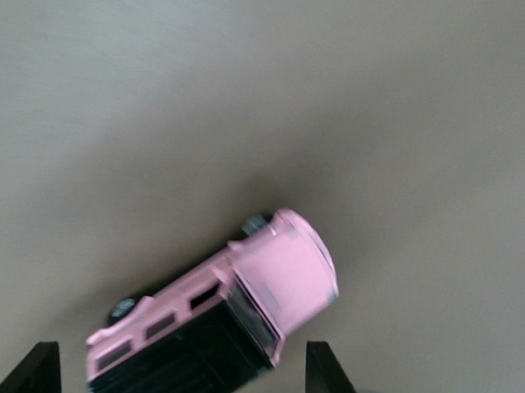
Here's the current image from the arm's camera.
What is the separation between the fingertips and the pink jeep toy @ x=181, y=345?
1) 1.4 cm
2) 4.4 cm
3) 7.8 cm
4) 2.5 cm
1)
